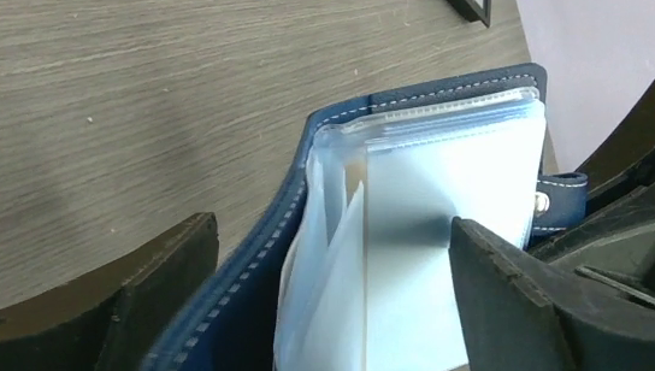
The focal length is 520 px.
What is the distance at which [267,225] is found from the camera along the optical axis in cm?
11.0

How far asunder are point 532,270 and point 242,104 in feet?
0.78

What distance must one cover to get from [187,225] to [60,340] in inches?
2.52

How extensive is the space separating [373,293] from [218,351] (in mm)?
64

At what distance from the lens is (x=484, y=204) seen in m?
0.15

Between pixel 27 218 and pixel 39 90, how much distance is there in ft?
0.18

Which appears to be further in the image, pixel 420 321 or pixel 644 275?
pixel 644 275

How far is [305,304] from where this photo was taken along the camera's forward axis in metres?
0.11

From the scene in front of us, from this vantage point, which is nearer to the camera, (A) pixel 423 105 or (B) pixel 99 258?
(A) pixel 423 105

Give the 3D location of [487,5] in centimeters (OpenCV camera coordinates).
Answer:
(16.9, -19.0, 53.5)

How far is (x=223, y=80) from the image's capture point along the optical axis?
0.994 ft

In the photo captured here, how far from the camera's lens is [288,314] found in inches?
4.28

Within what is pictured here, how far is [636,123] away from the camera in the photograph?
0.645ft

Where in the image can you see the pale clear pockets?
(438,233)

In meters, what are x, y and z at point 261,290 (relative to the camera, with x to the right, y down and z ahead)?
(-0.013, 0.020, 0.103)

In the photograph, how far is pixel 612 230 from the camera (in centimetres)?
16.9

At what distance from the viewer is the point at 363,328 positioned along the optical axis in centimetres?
14.8

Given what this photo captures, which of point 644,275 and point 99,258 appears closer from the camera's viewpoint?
point 644,275
